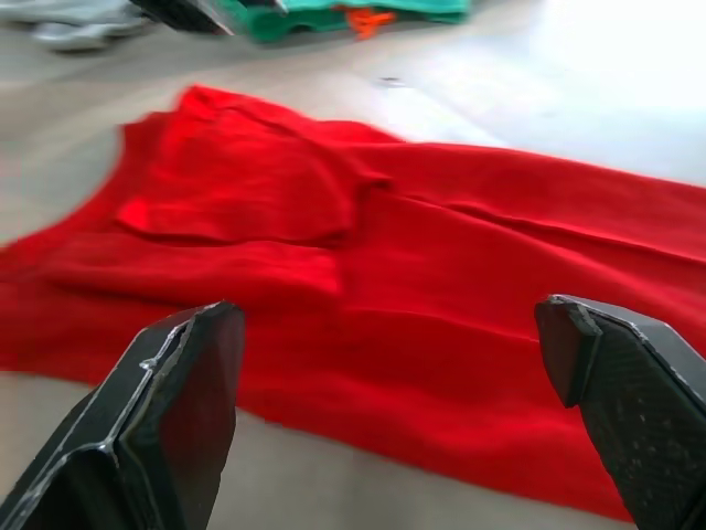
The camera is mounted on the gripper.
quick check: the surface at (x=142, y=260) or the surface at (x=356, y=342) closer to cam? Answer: The surface at (x=356, y=342), by the look of it.
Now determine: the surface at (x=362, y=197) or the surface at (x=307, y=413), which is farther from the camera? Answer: The farther one is the surface at (x=362, y=197).
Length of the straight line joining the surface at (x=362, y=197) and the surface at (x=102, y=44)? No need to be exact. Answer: Roughly 12 inches in a straight line.
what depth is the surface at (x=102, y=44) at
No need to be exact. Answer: I'd say 14 inches.
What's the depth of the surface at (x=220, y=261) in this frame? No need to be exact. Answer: The surface at (x=220, y=261) sits about 7 inches away.
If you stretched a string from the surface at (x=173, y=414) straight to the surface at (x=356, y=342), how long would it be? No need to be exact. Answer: ~4 inches
